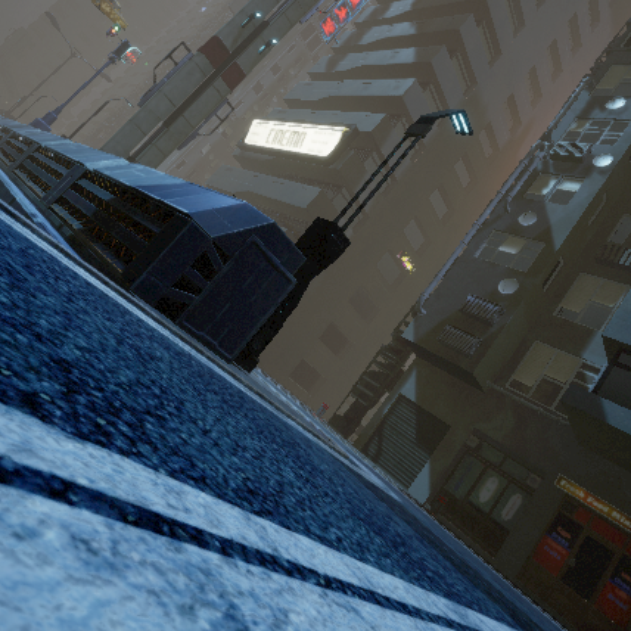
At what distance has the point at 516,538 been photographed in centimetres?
1315

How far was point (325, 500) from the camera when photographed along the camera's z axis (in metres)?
2.54

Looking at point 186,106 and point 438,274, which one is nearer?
point 438,274

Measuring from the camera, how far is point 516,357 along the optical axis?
621 inches

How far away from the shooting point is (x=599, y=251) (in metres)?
15.8

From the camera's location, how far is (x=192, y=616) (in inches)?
28.9

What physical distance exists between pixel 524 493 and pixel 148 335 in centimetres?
1375

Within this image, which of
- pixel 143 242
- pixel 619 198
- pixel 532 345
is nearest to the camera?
pixel 143 242

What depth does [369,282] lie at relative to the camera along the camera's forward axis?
30.4m

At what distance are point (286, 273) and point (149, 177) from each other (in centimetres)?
375

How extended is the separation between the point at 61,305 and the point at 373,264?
93.9 ft

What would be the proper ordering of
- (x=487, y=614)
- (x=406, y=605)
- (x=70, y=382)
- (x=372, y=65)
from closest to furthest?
(x=70, y=382) < (x=406, y=605) < (x=487, y=614) < (x=372, y=65)

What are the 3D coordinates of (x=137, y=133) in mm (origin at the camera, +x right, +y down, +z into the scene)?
(-7599, -7858, 19662)

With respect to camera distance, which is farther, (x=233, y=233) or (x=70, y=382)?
(x=233, y=233)

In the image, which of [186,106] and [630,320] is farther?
[186,106]

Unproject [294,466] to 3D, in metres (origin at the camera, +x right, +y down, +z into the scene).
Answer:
(-0.12, 0.86, 2.81)

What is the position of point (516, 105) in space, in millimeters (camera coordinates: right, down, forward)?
(14725, -15509, 33300)

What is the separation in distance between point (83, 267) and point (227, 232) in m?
2.38

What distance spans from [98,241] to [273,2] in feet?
63.1

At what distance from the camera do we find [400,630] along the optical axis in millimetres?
1459

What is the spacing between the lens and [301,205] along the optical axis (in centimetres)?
2555

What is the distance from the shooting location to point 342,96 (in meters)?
30.4

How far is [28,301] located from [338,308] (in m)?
27.9
